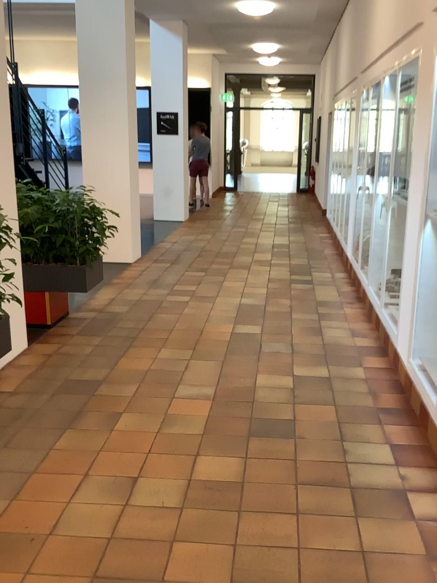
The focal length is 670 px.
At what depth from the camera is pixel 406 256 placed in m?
4.56

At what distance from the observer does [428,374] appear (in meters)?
3.78

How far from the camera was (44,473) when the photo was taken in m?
3.17

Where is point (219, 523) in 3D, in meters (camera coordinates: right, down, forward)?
(0.00, 0.97, 2.77)

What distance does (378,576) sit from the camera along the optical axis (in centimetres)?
243

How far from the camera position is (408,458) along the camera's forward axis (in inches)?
132

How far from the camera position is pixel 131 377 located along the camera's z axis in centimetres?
440

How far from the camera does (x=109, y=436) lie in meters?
3.59

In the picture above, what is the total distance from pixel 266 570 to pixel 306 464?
0.88 meters

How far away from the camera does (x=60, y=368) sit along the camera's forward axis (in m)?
4.55

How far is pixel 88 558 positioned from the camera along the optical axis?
8.33 feet

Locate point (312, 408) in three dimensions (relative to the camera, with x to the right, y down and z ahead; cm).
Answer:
(56, 70, 396)

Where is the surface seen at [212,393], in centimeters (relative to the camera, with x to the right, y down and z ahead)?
(-3, 64, 417)
